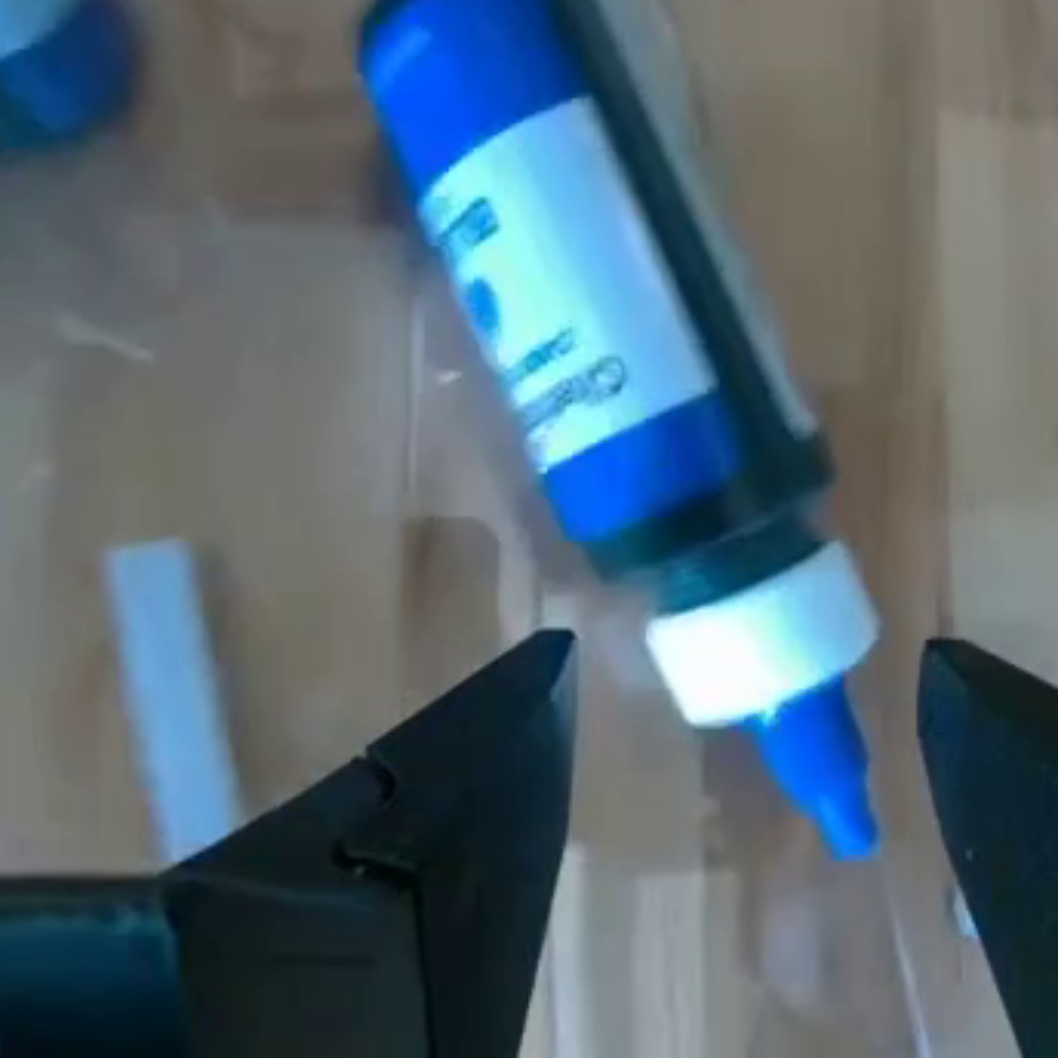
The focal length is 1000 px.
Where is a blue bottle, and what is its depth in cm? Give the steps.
Location: (564, 210)
Endpoints: (530, 460), (776, 348)
Apparent span = √((776 - 530)² + (460 - 348)²) = 270 px
Actual span ≈ 3.2 cm
Distance from the camera = focal length × actual span / apparent span = 1000 × 3.2 / 270 = 11.9 cm
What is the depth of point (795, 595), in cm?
11.5
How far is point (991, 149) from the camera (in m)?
0.17
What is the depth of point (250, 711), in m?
0.13
